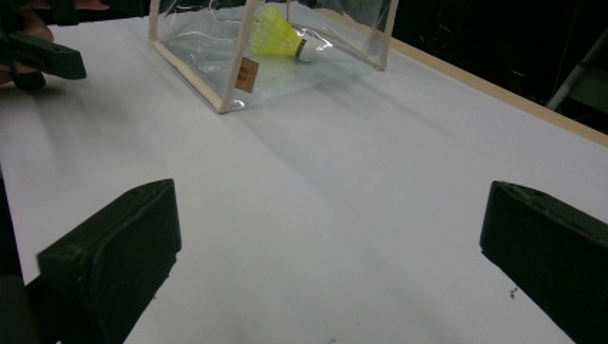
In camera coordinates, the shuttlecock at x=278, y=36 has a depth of 0.41 meters.
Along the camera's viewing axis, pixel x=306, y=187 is 0.25 meters out.
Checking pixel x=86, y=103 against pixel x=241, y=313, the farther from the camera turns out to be pixel x=86, y=103.
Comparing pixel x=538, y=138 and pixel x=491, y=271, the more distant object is pixel x=538, y=138.
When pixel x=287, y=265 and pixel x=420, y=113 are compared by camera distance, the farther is pixel x=420, y=113.
